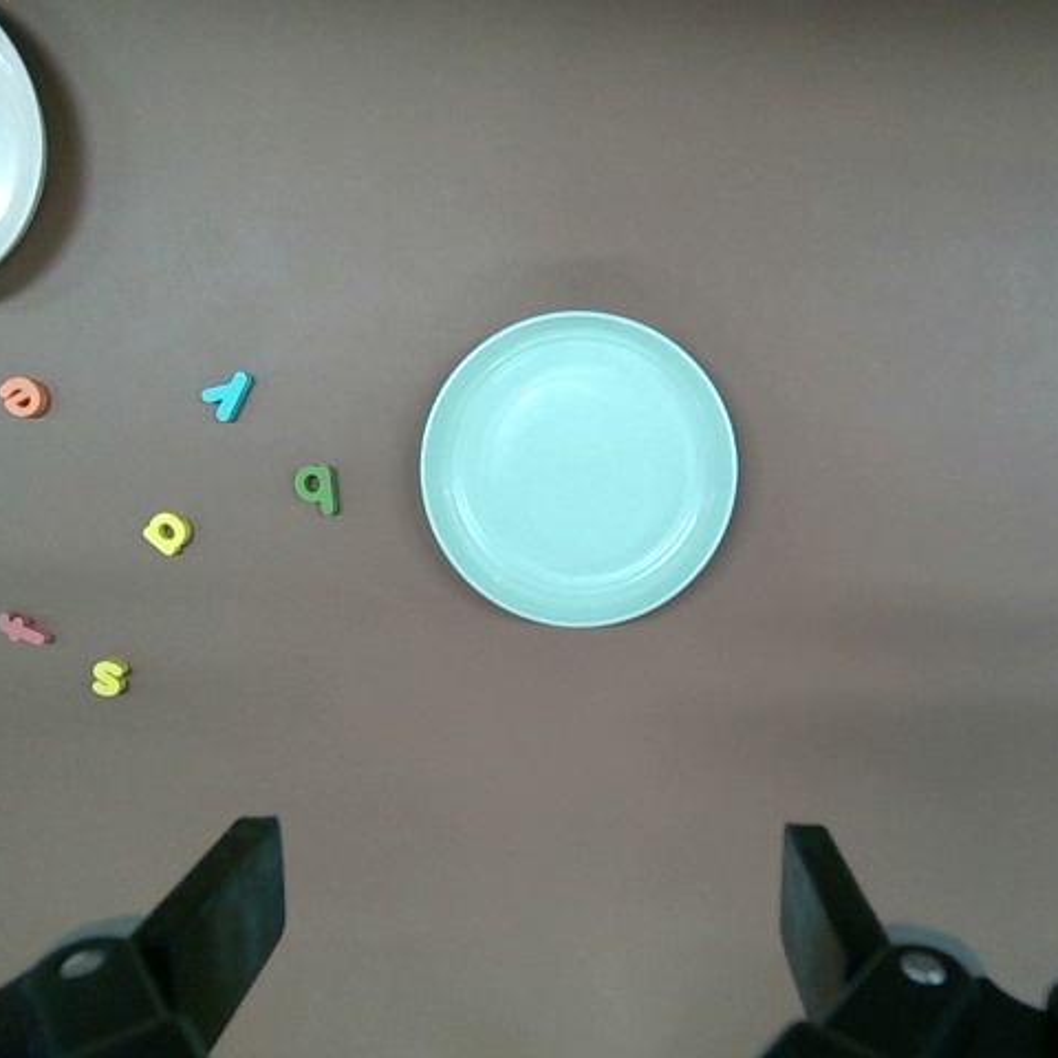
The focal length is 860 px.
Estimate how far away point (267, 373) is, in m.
0.557
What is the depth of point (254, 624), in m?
0.582
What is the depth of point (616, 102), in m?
0.530
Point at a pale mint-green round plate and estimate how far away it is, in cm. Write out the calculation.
Location: (578, 461)
Edge pixels: (579, 311), (579, 627)
Span in the image = 627 - 311 = 316 px
Real span ≈ 20.1 cm
Distance = focal length * real span / span in the image = 860 * 20.1 / 316 = 54.7 cm
